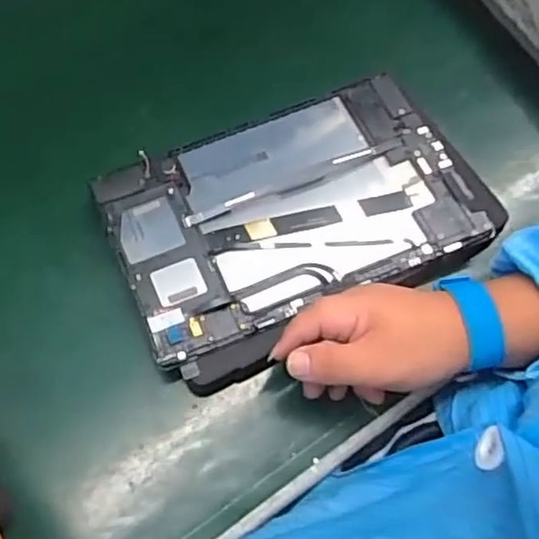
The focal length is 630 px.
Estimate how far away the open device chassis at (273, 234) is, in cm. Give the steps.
Edges: (153, 354), (484, 182)
True span ≈ 25.6 cm
Span in the image = √((484 − 153)² + (354 − 182)²) = 373 px
Distance = focal length × true span ÷ span in the image = 630 × 25.6 ÷ 373 = 43.2 cm
